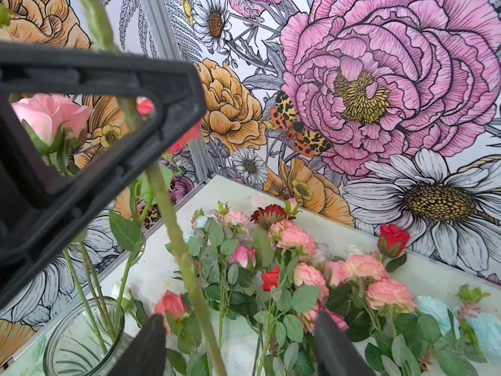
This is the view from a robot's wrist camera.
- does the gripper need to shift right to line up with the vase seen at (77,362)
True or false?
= false
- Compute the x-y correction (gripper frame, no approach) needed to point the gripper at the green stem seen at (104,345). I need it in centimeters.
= 17.3 to the left / 26.2 down
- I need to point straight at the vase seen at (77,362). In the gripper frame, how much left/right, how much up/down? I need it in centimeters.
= 20.4 to the left / 27.2 down
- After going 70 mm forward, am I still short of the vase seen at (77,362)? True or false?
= true
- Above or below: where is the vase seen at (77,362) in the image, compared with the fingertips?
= below
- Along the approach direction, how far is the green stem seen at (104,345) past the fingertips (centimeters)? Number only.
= 15.6
